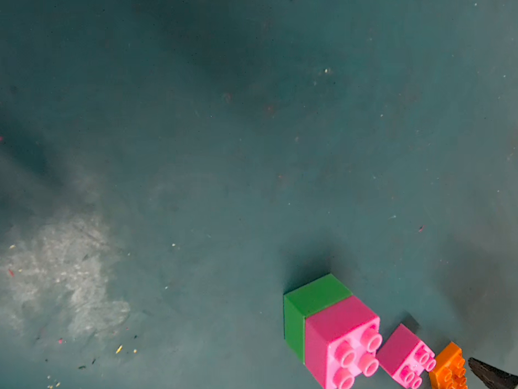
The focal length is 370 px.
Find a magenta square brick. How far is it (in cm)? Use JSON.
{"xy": [343, 338], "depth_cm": 17.2}
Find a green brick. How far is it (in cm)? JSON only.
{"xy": [310, 299], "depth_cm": 19.2}
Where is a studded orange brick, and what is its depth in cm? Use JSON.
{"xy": [449, 371], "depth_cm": 32.2}
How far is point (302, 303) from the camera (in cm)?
19.0
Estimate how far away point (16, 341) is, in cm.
13.6
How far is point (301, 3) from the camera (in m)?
0.143
